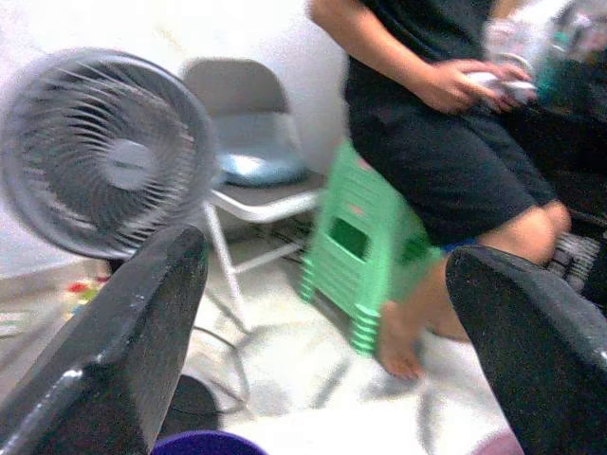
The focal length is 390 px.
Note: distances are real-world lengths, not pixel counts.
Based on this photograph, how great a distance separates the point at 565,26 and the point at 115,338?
154.7cm

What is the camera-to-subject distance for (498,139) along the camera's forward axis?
2.954 ft

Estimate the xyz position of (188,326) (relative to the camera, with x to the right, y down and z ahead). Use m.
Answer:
(-0.027, 0.023, 0.088)

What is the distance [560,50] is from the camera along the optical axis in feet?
3.981

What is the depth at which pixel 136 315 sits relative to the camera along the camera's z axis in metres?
0.062

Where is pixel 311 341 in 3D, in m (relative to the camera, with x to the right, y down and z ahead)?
(0.017, 0.328, 1.101)

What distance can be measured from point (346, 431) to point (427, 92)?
2.502 ft

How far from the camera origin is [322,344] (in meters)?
1.095

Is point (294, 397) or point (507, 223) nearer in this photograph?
point (507, 223)

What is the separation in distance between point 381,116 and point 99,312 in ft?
2.736

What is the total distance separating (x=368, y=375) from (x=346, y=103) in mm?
702

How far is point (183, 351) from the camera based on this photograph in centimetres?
8.8

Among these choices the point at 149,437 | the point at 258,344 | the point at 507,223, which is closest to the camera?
the point at 149,437

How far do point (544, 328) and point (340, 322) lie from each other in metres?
1.147

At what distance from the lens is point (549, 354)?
0.065 metres

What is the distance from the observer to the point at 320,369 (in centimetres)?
101.8

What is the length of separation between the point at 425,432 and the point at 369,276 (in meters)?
0.387

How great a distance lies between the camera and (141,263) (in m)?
0.074

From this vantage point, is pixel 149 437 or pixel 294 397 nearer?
pixel 149 437

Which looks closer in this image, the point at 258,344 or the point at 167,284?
the point at 167,284

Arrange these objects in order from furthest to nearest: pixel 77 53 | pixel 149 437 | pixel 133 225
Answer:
pixel 133 225
pixel 77 53
pixel 149 437

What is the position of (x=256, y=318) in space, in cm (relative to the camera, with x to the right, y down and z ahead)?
(-14.8, 27.4, 115.7)

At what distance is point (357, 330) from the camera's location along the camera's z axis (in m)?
1.069
